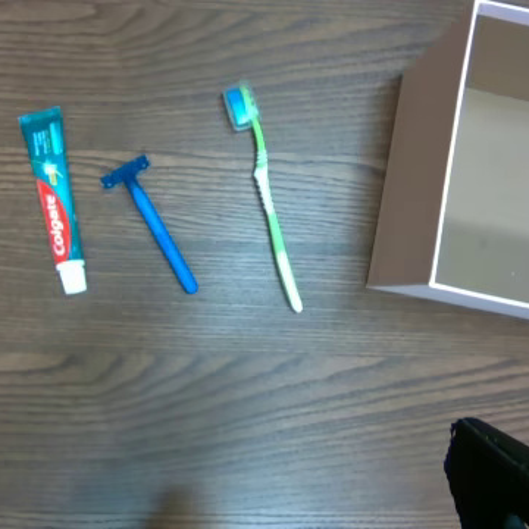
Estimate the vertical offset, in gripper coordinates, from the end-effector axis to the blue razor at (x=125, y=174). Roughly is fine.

0.03 metres down.

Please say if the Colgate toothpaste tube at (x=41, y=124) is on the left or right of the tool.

Left.

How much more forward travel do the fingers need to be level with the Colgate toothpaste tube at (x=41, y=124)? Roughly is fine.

Roughly 0.31 metres.

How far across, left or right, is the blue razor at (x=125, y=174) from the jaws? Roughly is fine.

0.07 metres left.

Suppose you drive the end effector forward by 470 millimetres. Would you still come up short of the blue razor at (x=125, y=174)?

No.

